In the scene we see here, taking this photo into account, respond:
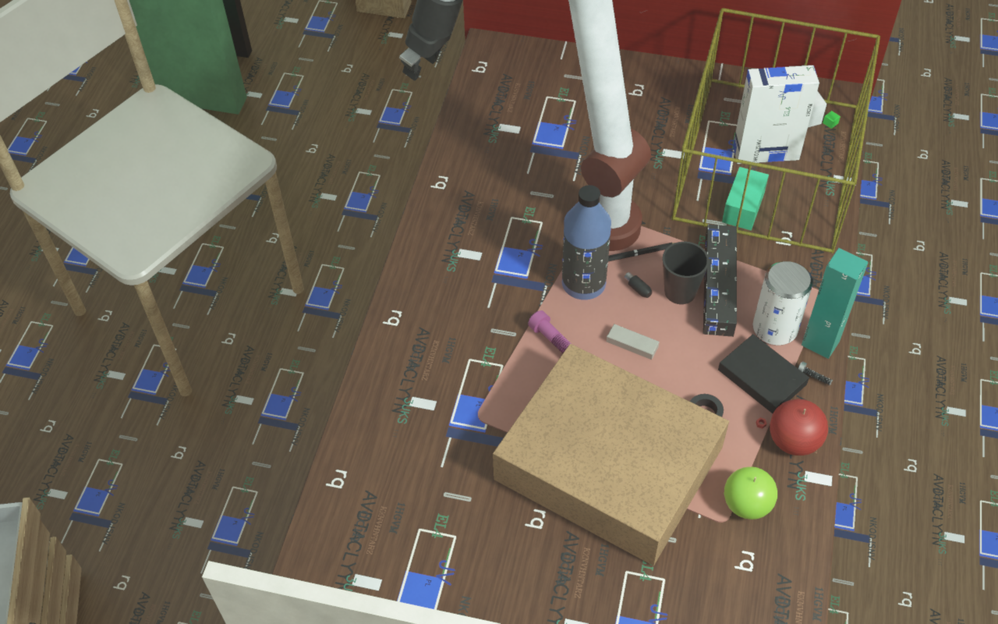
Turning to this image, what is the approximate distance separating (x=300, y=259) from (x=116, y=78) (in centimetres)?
89.6

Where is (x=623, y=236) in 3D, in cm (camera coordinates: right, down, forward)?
(19.0, -11.5, 187.2)

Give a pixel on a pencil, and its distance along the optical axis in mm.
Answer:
(638, 252), 1884 mm

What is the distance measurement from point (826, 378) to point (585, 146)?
57.2cm

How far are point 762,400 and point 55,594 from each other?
1512 millimetres

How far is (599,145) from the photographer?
1752 mm

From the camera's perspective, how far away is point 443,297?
6.083 feet

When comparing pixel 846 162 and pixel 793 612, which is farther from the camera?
pixel 846 162

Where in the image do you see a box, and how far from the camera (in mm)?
[833, 303], 1679 mm

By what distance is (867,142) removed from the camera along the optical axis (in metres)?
3.313

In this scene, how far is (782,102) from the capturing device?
1.897 m

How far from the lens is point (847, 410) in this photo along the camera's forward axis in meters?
2.818

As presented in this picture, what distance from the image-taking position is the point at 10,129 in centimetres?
340.1

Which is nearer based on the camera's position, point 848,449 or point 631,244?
point 631,244

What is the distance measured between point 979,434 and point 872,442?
0.245 meters

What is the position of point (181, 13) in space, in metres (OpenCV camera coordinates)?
(-0.817, -0.767, 3.150)

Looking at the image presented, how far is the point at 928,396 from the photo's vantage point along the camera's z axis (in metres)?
2.836

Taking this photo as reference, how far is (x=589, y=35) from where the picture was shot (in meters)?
1.611

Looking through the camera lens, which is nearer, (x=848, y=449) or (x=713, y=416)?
(x=713, y=416)
